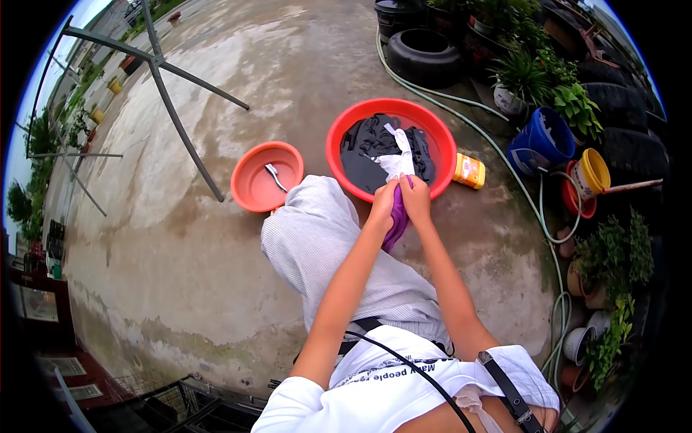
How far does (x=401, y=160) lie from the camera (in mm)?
968

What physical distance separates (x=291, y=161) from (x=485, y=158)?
106.0cm

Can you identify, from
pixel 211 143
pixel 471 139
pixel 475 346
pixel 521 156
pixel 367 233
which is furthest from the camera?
pixel 211 143

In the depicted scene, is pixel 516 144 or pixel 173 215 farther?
pixel 173 215

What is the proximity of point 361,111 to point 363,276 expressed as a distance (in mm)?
884

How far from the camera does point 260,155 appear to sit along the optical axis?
3.385ft

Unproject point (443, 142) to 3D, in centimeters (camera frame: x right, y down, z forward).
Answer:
(46.8, -33.0, 90.7)

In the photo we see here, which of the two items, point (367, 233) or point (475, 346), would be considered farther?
point (367, 233)

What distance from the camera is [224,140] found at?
1254 millimetres

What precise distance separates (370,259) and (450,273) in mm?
154

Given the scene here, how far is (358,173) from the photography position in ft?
3.25

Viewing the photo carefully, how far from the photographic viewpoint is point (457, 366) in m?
0.19

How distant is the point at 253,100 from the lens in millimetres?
1372

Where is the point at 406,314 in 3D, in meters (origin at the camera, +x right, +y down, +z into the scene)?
(0.127, 0.195, 0.391)

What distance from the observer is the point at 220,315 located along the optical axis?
0.93m

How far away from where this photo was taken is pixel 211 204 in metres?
1.10

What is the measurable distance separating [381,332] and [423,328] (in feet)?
0.32

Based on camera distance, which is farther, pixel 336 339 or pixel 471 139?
pixel 471 139

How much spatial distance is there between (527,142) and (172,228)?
82.36 inches

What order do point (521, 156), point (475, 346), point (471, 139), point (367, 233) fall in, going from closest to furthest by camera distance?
1. point (475, 346)
2. point (367, 233)
3. point (521, 156)
4. point (471, 139)

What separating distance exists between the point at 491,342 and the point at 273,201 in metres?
0.95

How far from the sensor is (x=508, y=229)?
906 mm

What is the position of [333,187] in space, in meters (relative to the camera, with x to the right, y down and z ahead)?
(-0.022, -0.069, 0.573)
